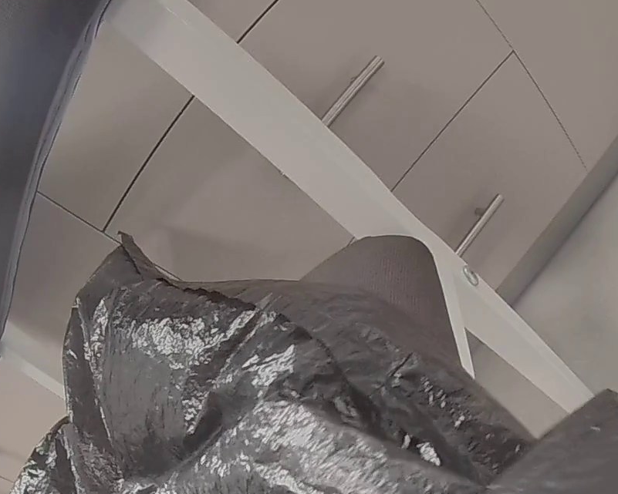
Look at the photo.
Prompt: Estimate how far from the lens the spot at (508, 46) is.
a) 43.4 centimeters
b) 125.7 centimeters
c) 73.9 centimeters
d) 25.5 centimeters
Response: a

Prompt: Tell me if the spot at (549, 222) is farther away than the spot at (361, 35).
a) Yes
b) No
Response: a

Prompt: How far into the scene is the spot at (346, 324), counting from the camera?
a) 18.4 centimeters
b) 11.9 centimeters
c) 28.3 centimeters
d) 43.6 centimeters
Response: b

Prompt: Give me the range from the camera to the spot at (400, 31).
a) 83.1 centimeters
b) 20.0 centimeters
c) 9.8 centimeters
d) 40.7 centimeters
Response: d

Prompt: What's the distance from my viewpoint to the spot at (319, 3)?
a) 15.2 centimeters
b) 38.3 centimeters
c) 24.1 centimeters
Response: b

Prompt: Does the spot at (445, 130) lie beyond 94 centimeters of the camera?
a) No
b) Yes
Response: a

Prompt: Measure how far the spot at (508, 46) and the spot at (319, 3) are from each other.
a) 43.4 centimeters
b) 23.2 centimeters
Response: b

